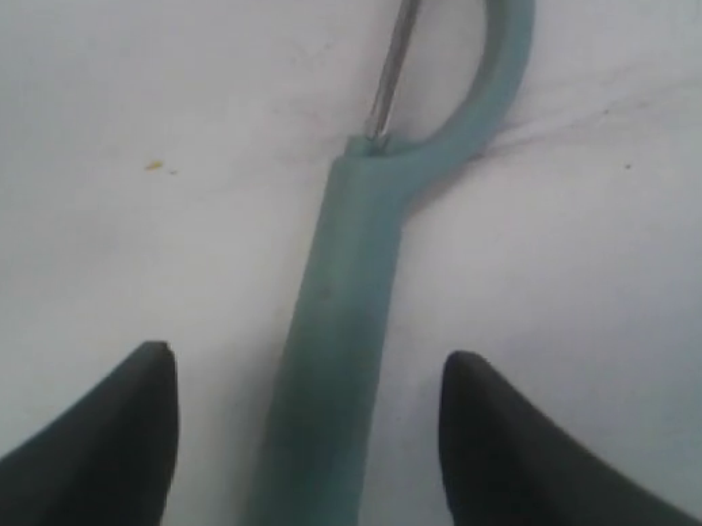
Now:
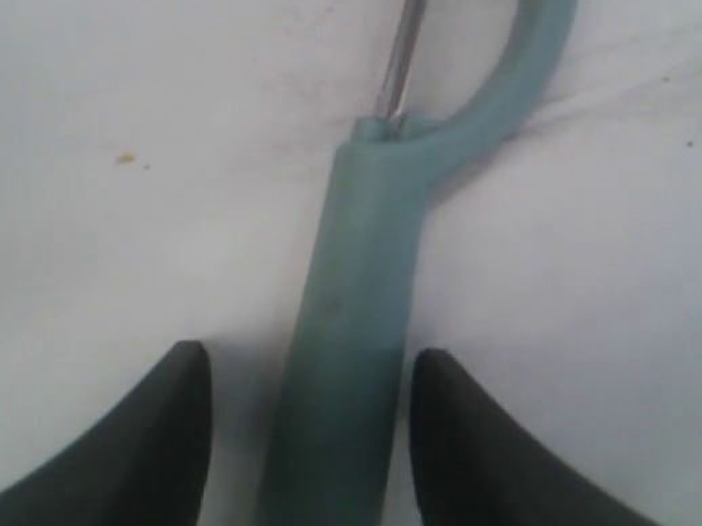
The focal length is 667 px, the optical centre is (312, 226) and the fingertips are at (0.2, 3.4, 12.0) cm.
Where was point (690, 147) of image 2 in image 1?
[628, 168]
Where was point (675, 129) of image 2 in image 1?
[617, 153]
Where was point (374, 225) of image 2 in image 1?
[361, 225]
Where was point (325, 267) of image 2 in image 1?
[318, 261]
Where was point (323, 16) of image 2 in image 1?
[323, 51]
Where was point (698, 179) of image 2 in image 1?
[637, 195]
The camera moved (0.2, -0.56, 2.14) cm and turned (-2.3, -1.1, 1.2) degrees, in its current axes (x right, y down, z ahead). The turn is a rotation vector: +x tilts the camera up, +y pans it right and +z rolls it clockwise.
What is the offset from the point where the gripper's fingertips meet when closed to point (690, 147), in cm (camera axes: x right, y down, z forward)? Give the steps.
Same point in image 1: (628, 168)
Lens distortion: small
With the camera's turn undone = (628, 168) rotated by (2.3, 1.1, -1.2) degrees = (644, 133)
Parallax in x = 644 - 690 = -46 px
Pixels from centre = 644 - 312 = 332 px
Depth = (focal length * move right - pixels from centre * move ahead) / parallax = (667 * 0.2 - 332 * 2.14) / (-46) = (133.4 - 710.48) / (-46) = -577.08 / (-46) = 12.5 cm
Right of the camera = (x - centre x) * depth / focal length = (690 - 312) * 12.5 / 667 = 7.1 cm
Down from the camera = (y - centre y) * depth / focal length = (147 - 226) * 12.5 / 667 = -1.5 cm
Offset = (right, down, depth) - fingertips = (7.1, -1.5, 12.5) - (0.2, 3.4, 12.0) = (6.9, -4.9, 0.5) cm
Between the fingers? no
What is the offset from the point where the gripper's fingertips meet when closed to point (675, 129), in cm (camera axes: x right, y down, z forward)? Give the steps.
Same point in image 1: (617, 153)
Lens distortion: small
With the camera's turn undone = (617, 153) rotated by (2.3, 1.1, -1.2) degrees = (632, 118)
Parallax in x = 632 - 675 = -43 px
Pixels from centre = 632 - 312 = 320 px
Depth = (focal length * move right - pixels from centre * move ahead) / parallax = (667 * 0.2 - 320 * 2.14) / (-43) = (133.4 - 684.8) / (-43) = -551.4 / (-43) = 12.8 cm
Right of the camera = (x - centre x) * depth / focal length = (675 - 312) * 12.8 / 667 = 7.0 cm
Down from the camera = (y - centre y) * depth / focal length = (129 - 226) * 12.8 / 667 = -1.9 cm
Offset = (right, down, depth) - fingertips = (7.0, -1.9, 12.8) - (0.2, 3.4, 12.0) = (6.8, -5.3, 0.8) cm
Between the fingers? no
